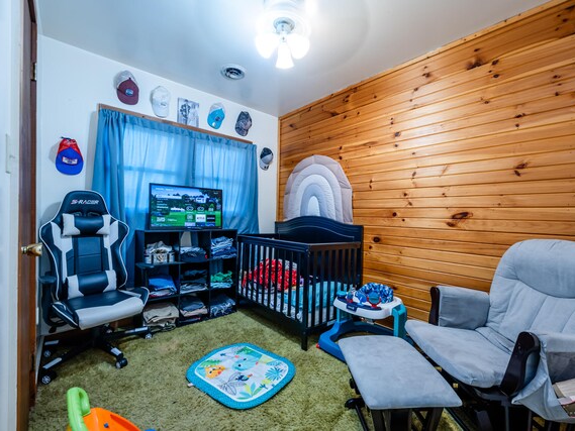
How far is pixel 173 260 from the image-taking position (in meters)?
2.68

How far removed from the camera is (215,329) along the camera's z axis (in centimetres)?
255

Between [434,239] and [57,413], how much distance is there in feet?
8.94

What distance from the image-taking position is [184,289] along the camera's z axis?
270cm

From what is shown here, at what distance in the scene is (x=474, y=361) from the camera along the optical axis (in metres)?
1.27

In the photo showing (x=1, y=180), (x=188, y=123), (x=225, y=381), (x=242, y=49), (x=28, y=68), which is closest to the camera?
(x=1, y=180)

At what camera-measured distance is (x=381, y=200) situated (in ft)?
8.48

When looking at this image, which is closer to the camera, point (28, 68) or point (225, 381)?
point (28, 68)

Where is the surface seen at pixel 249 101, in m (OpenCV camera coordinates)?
(-0.48, -1.43, 3.37)

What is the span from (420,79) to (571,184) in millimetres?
1362

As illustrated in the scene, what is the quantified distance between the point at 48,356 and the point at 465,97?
12.2 ft

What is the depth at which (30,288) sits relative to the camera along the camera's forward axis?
1.52 m

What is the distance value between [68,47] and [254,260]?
8.31 ft

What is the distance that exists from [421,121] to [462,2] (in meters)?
0.82

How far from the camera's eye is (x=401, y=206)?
95.2 inches

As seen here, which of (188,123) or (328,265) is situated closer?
(328,265)

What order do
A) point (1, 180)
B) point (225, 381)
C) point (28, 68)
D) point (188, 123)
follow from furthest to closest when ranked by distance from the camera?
point (188, 123), point (225, 381), point (28, 68), point (1, 180)

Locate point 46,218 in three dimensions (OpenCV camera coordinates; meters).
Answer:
(-2.02, 0.03, 2.32)

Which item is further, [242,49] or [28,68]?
[242,49]

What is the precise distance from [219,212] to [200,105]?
49.8 inches

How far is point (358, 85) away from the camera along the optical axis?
2.80 metres

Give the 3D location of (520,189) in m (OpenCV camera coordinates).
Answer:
(1.60, -0.18, 1.78)

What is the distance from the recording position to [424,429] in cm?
119
